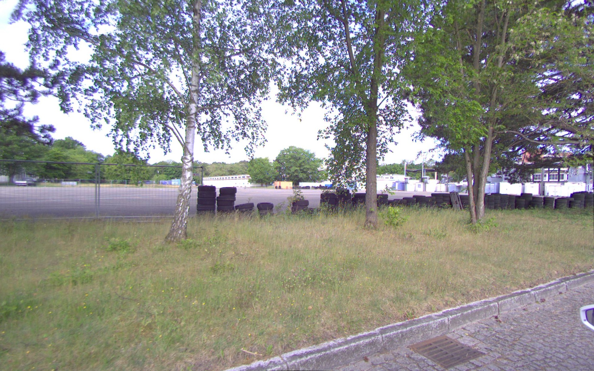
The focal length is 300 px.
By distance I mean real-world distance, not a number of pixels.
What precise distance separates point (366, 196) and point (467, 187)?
3.54m

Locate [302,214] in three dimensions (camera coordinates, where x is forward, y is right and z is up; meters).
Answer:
(10.73, 0.11, -0.91)

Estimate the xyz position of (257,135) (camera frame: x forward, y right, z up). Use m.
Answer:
(8.88, -1.22, 1.45)

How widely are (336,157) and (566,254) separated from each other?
729cm

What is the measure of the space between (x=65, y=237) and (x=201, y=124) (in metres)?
3.84

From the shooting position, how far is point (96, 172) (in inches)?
413

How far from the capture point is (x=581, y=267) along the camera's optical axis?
18.4 feet

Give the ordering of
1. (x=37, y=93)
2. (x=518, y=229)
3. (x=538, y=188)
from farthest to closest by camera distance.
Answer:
(x=538, y=188) → (x=518, y=229) → (x=37, y=93)

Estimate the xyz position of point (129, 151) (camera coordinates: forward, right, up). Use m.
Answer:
(6.96, -3.89, 0.79)

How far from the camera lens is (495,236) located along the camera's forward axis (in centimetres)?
747

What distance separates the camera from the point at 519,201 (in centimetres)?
2062

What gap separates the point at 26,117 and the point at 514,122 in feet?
46.3

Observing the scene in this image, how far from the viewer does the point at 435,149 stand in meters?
10.3

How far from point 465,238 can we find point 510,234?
6.05ft

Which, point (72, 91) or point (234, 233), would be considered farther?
point (72, 91)

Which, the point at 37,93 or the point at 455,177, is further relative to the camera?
the point at 455,177

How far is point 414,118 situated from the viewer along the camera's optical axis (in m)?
9.67

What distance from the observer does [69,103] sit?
712 cm

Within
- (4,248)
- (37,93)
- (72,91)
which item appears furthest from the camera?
(37,93)

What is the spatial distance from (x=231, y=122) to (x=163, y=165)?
359cm

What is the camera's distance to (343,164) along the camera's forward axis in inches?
455

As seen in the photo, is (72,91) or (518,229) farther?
(518,229)

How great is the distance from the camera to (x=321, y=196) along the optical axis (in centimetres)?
1190
